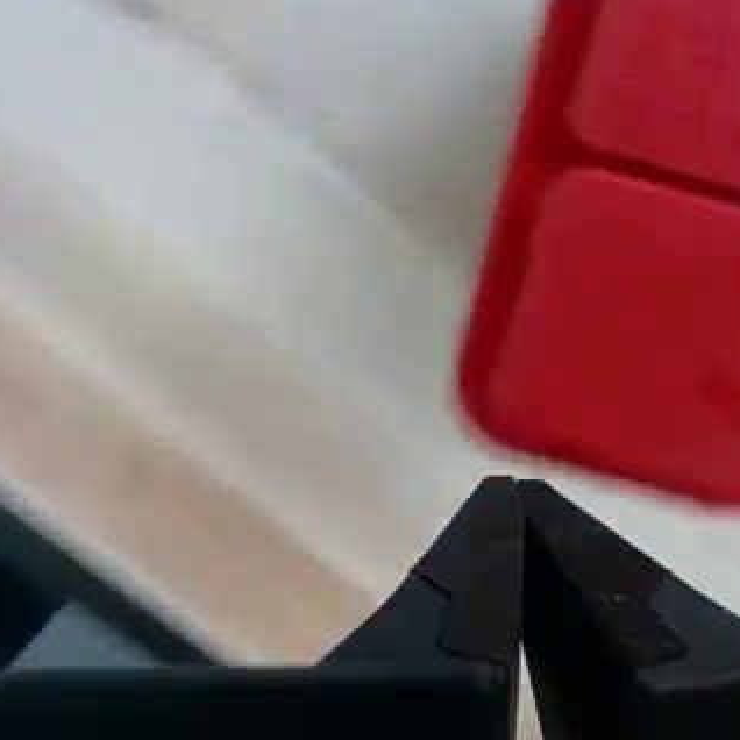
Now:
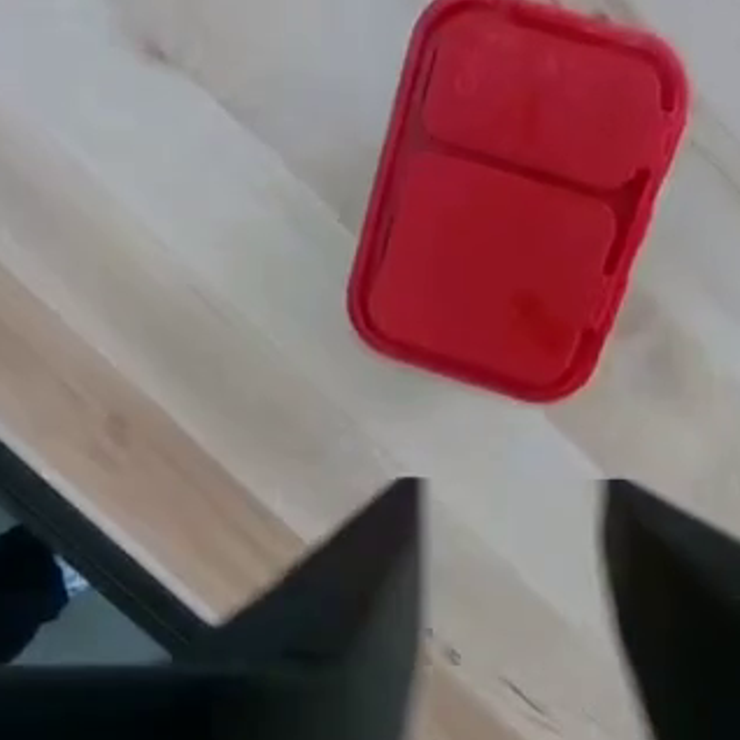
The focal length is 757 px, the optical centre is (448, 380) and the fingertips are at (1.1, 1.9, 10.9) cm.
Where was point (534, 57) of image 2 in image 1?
out of view
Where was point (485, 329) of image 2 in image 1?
[661, 423]
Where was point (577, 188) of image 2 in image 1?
out of view
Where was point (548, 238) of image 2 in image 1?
out of view
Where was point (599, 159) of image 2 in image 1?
out of view
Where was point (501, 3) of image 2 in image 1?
out of view
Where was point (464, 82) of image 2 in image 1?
[642, 61]
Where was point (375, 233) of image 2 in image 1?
[497, 289]
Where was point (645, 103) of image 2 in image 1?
out of view
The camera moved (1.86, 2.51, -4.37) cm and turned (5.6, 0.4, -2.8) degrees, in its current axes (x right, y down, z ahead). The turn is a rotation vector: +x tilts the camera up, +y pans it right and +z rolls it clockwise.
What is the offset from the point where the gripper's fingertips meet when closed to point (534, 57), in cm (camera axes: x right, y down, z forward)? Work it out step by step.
In image 1: out of view, so can't triangulate
Depth ≈ 12.4 cm
Right of the camera = (x − centre x) × depth / focal length = (534 − 448) × 12.4 / 757 = 1.4 cm
Down from the camera = (y − centre y) × depth / focal length = (57 − 380) × 12.4 / 757 = -5.3 cm
From the fingertips = (right, down, depth) − fingertips = (1.4, -5.3, 12.4) − (1.1, 1.9, 10.9) = (0.3, -7.2, 1.5) cm
Is that point where the fingertips would close? no
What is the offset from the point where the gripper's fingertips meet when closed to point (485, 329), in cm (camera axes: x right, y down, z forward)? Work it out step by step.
In image 1: (661, 423)
Lens distortion: small
With the camera's turn undone = (661, 423) rotated by (-5.6, -0.4, 2.8) degrees = (653, 508)
Shift in y = 508 − 329 = 179 px
Pixels from centre = 508 − 380 = 128 px
Depth = (focal length × move down − pixels from centre × move ahead) / shift = (757 × 2.51 − 128 × (-4.37)) / 179 = (1900.07 − (-559.36)) / 179 = 2459.43 / 179 = 13.7 cm
Right of the camera = (x − centre x) × depth / focal length = (485 − 448) × 13.7 / 757 = 0.7 cm
Down from the camera = (y − centre y) × depth / focal length = (329 − 380) × 13.7 / 757 = -0.9 cm
From the fingertips = (right, down, depth) − fingertips = (0.7, -0.9, 13.7) − (1.1, 1.9, 10.9) = (-0.4, -2.8, 2.8) cm
Is that point where the fingertips would close? no
